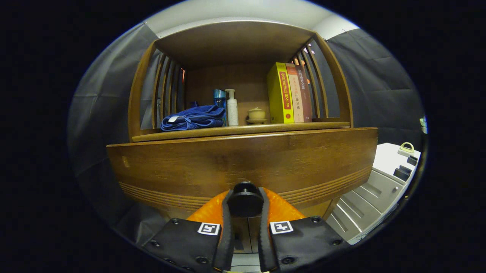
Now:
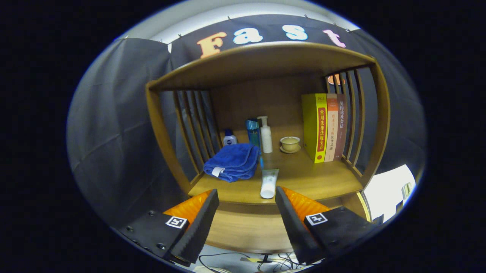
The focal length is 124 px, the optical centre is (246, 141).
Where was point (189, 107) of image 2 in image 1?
[168, 71]
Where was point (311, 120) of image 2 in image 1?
[275, 89]
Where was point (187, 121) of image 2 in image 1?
[163, 80]
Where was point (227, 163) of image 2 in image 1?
[188, 112]
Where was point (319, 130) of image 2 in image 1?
[283, 89]
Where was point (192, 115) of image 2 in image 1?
[168, 78]
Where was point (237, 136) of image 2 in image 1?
hidden
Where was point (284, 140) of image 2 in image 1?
[251, 110]
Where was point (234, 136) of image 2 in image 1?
hidden
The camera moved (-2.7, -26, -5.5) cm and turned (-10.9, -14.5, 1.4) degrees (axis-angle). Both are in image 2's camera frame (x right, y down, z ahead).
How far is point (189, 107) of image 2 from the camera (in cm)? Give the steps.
Same point in image 1: (168, 71)
Lens distortion: too large to triangulate
Estimated depth ~ 42.9 cm
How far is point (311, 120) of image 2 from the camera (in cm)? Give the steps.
Same point in image 1: (275, 89)
Lens distortion: too large to triangulate
Estimated depth ~ 42.9 cm
